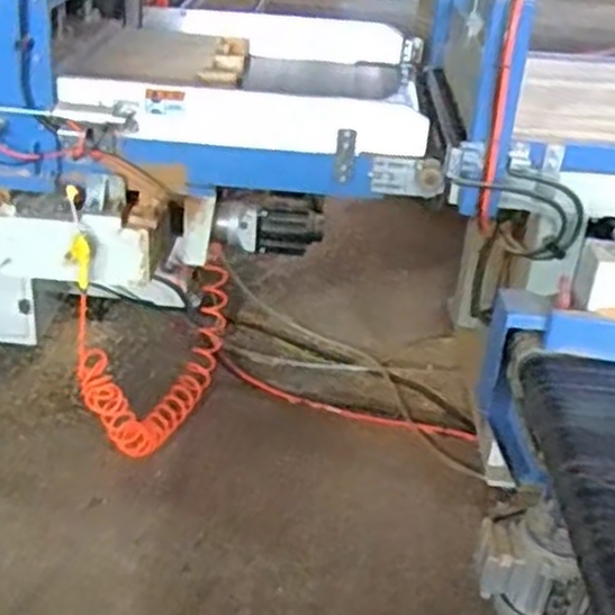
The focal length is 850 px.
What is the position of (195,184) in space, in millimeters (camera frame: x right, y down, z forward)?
(-248, -270, 1850)

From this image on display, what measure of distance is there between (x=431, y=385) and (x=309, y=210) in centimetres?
81.5

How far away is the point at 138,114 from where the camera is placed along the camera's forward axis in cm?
174.7

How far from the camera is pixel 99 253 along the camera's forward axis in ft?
6.01

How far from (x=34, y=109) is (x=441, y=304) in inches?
63.66

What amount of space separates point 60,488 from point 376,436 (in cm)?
82.3

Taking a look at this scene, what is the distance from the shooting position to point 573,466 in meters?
0.96

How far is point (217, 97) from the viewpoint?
1770 mm

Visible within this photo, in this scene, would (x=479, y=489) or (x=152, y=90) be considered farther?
(x=479, y=489)

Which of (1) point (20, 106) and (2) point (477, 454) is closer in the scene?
(1) point (20, 106)

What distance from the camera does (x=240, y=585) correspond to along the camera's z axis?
1.90 metres

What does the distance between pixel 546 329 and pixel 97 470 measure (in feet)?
4.48

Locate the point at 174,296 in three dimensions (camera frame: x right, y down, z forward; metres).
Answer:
(-0.410, -0.035, 2.606)

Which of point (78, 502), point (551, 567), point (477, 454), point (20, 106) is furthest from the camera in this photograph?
point (477, 454)

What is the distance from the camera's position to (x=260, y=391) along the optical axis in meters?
2.50

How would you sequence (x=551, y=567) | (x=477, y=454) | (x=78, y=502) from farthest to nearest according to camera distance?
1. (x=477, y=454)
2. (x=78, y=502)
3. (x=551, y=567)

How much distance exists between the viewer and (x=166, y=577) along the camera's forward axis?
74.76 inches

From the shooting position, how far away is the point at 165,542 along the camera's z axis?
198.7 centimetres

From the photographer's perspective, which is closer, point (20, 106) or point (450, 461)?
point (20, 106)

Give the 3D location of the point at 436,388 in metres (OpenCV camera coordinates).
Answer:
(0.396, 0.248, 2.628)

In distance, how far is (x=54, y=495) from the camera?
2.06m

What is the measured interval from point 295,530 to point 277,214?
0.76 metres

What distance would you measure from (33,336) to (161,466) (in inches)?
23.73
